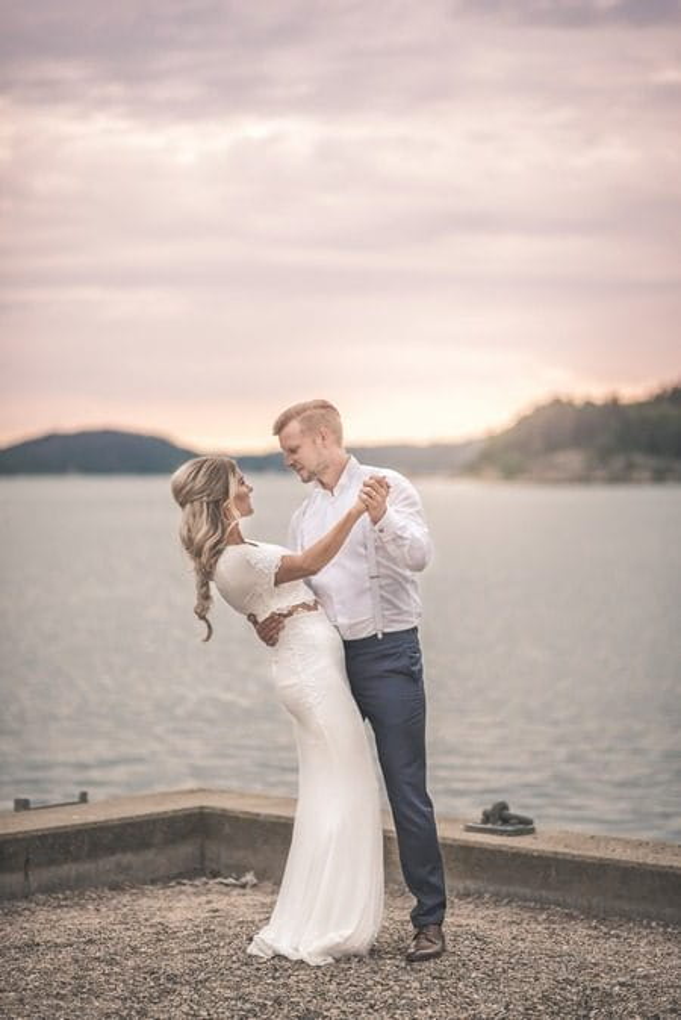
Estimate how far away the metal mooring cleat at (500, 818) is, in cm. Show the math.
Endpoints: (466, 824), (534, 832)
Real size ~ 34.2 cm
Size in pixels = sqrt((534 - 466)**2 + (832 - 824)**2) = 68 px
Focal length ~ 1730 px
Depth = focal length * real size / size in pixels = 1730 * 34.2 / 68 = 870.1 cm
